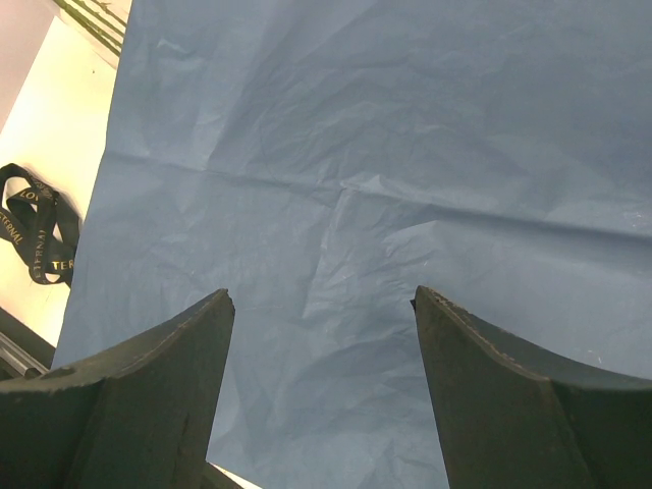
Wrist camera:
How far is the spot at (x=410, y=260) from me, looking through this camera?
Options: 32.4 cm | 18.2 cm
32.4 cm
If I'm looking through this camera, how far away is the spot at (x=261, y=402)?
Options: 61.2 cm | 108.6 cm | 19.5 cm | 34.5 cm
34.5 cm
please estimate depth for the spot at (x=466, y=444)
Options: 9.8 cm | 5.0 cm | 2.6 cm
9.8 cm
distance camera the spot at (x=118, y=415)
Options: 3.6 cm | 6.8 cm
6.8 cm
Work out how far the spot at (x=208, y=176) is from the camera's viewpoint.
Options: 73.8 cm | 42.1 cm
42.1 cm
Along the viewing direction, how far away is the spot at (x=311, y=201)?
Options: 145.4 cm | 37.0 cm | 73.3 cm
37.0 cm
